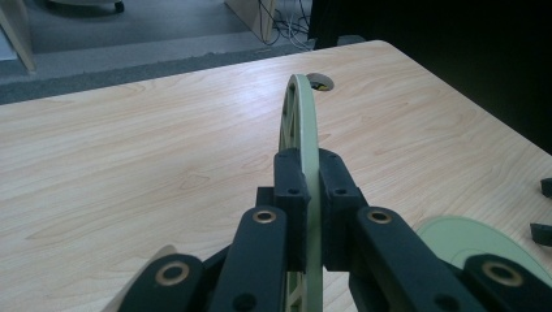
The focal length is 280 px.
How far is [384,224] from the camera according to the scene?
70 millimetres

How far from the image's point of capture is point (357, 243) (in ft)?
0.239

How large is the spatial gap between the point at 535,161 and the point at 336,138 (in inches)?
12.27

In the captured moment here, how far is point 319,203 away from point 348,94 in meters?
0.390

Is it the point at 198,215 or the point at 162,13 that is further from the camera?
the point at 162,13

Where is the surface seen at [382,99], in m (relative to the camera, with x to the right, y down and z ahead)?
(0.171, -0.092, 0.455)

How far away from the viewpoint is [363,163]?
355 millimetres

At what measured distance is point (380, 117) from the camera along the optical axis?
42.3cm

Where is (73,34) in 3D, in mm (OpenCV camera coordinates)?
(-1026, -617, 1417)

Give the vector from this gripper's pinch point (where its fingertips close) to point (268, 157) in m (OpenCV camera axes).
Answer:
(-0.018, -0.005, 0.220)

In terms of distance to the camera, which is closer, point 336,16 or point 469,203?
point 469,203

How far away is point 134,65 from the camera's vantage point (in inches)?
52.77

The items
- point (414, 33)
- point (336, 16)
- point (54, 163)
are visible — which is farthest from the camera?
point (336, 16)

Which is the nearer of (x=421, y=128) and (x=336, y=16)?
(x=421, y=128)

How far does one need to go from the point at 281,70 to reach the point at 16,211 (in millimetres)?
369

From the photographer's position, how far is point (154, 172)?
0.293 m

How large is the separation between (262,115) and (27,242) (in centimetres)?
26.9

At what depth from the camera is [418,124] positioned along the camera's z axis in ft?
1.406

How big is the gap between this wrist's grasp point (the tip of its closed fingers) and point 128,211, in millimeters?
213

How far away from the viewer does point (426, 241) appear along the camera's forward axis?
286 mm

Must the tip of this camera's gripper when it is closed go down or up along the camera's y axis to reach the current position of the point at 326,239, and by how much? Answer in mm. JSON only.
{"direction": "down", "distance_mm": 17}

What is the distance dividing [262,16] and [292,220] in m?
1.718

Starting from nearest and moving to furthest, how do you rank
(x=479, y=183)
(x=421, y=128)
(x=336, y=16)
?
1. (x=479, y=183)
2. (x=421, y=128)
3. (x=336, y=16)

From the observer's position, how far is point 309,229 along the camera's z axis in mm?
85

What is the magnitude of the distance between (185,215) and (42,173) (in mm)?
145

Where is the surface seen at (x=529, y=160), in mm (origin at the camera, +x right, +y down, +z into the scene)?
(376, 6, 417)

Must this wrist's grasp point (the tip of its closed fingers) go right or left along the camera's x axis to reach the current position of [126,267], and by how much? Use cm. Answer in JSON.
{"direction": "left", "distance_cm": 13.2}
